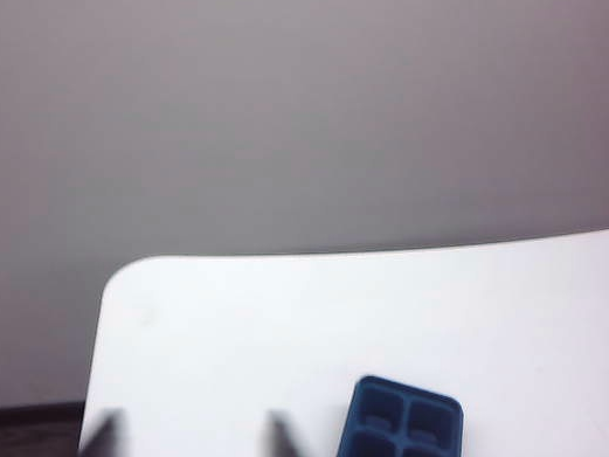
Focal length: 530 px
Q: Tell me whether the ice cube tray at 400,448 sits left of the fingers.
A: no
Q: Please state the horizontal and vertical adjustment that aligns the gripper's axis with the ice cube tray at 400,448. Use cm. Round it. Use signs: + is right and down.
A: [10, 18]
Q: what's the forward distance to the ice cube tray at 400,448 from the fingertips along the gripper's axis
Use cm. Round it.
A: 14
